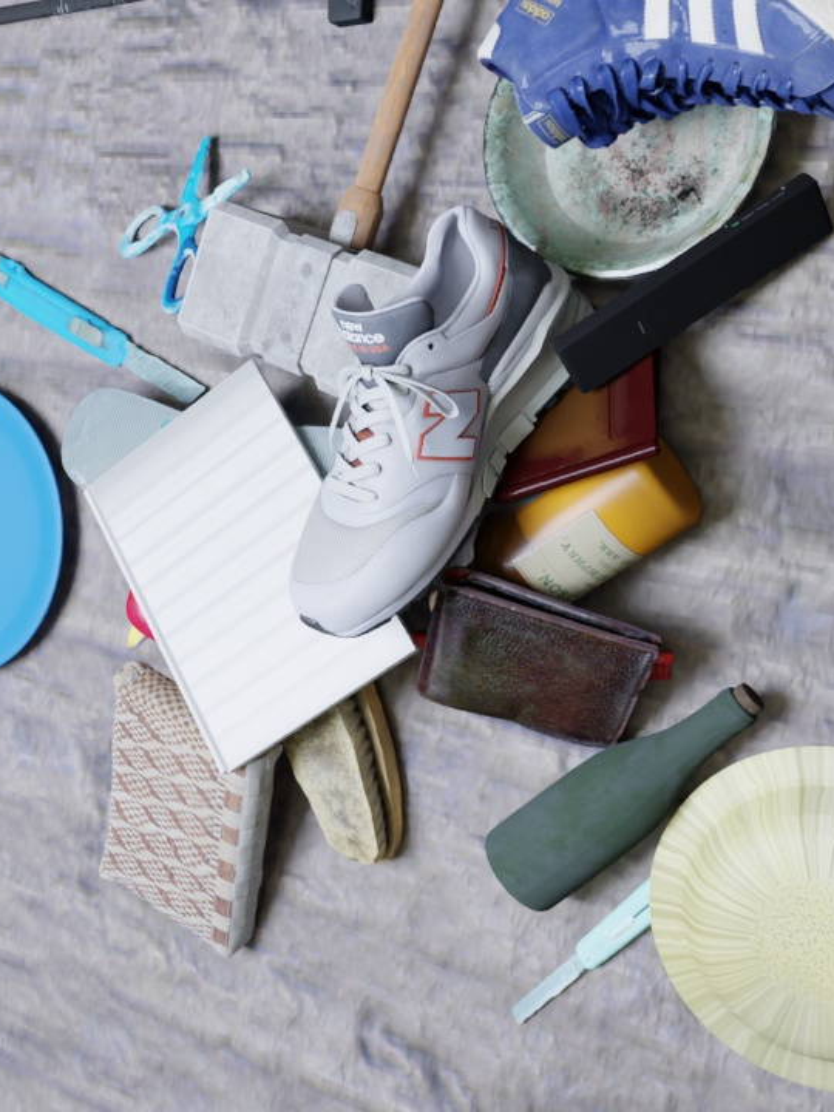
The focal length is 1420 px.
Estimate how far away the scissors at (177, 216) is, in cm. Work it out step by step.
Opposite edges: (244, 168), (166, 313)
Physical span across the line of sight ≈ 10.6 cm
Span in pixels = √((244 - 166)² + (313 - 168)²) = 165 px
Distance from the camera = focal length × physical span / span in pixels = 1420 × 10.6 / 165 = 91.2 cm
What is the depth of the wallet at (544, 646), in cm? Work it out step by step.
Opposite edges: (429, 608), (668, 677)
Physical span across the line of sight ≈ 13.7 cm
Span in pixels = √((668 - 429)² + (677 - 608)²) = 249 px
Distance from the camera = focal length × physical span / span in pixels = 1420 × 13.7 / 249 = 78.1 cm
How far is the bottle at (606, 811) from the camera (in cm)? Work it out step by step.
Opposite edges: (500, 884), (756, 695)
Physical span across the line of sight ≈ 17.5 cm
Span in pixels = √((756 - 500)² + (884 - 695)²) = 318 px
Distance from the camera = focal length × physical span / span in pixels = 1420 × 17.5 / 318 = 78.1 cm
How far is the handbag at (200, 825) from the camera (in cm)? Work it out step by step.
Opposite edges: (127, 663), (229, 954)
Physical span across the line of sight ≈ 20.2 cm
Span in pixels = √((229 - 127)² + (954 - 663)²) = 308 px
Distance from the camera = focal length × physical span / span in pixels = 1420 × 20.2 / 308 = 93.1 cm
